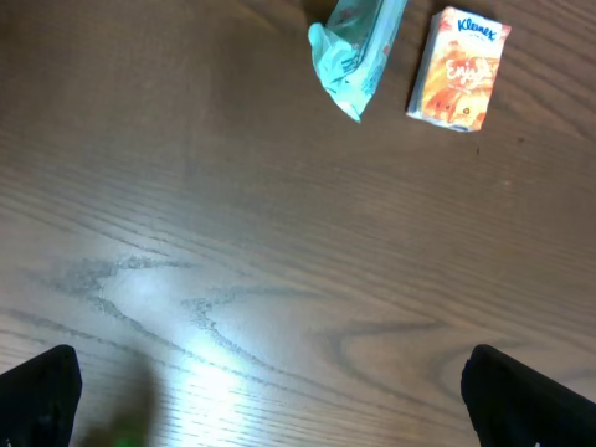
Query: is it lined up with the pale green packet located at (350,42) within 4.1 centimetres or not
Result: no
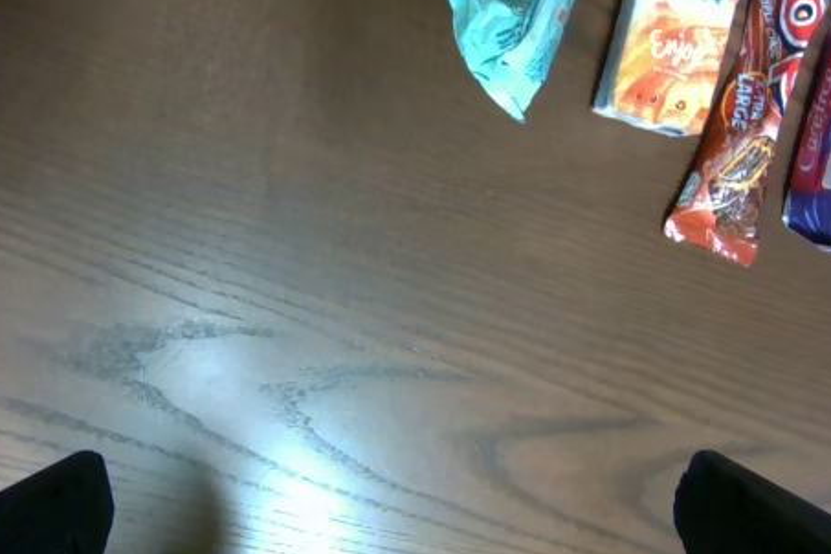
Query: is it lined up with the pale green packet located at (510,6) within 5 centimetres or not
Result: no
